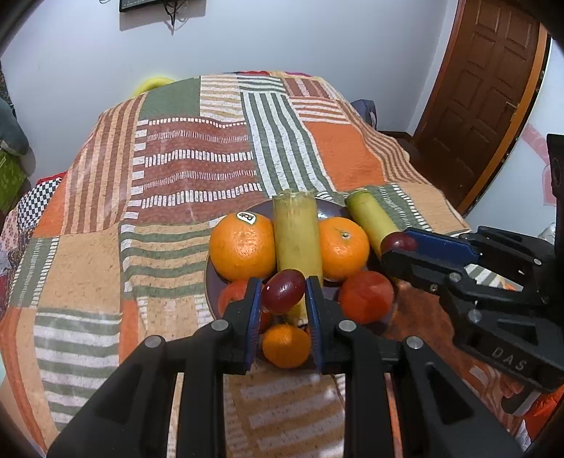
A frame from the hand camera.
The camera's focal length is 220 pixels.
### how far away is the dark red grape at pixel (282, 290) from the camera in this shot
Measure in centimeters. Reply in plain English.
Measured from the camera, the dark red grape at pixel (282, 290) is 11.2 cm away.

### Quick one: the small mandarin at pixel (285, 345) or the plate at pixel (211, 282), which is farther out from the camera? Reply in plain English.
Ranking the plate at pixel (211, 282) and the small mandarin at pixel (285, 345) by depth, the farther comes out as the plate.

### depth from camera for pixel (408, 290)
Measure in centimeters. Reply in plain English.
The distance from the camera to pixel (408, 290) is 20.4 cm.

